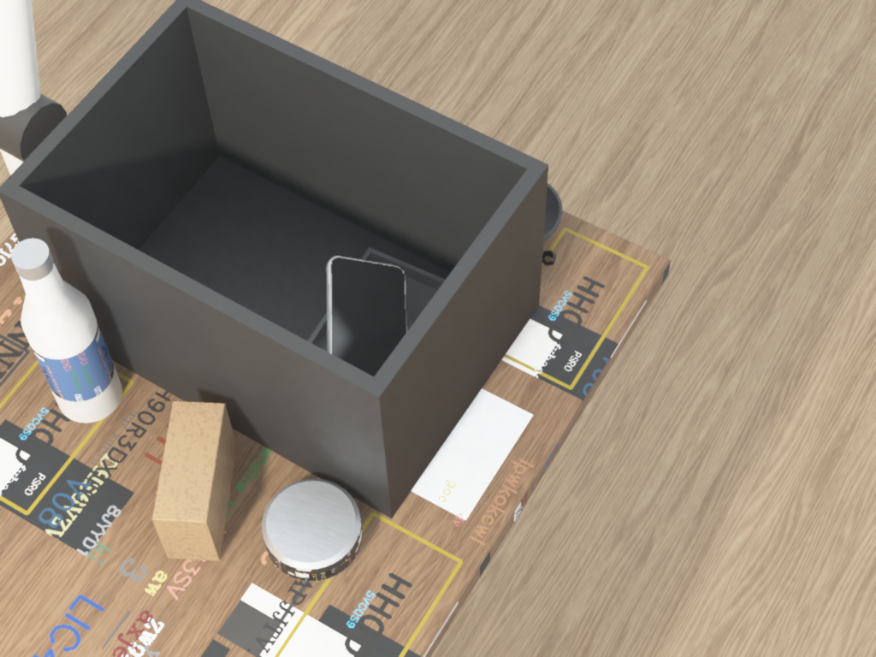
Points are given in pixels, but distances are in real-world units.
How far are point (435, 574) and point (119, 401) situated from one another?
33.9cm

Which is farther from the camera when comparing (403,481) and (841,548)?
(841,548)

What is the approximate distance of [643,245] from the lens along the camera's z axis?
255.0 centimetres

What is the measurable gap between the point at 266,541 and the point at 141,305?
0.743 feet

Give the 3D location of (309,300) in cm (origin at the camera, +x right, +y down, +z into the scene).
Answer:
(-12.3, -2.7, 150.0)

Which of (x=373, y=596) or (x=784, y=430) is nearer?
(x=373, y=596)

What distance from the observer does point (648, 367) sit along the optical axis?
2.430 meters

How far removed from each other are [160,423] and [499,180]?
385mm

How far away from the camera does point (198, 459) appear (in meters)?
1.325

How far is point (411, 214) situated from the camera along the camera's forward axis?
1469mm

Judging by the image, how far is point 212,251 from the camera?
153.2cm

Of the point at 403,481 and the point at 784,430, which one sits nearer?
the point at 403,481

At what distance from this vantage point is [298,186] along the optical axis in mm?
1551

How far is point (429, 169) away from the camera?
1.393 m

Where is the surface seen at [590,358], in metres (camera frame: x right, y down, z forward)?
(0.143, 0.028, 1.464)

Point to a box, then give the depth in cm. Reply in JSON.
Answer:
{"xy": [195, 481], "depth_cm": 131.4}

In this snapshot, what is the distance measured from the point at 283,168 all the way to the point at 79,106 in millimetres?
247

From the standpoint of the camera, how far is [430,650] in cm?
133.2
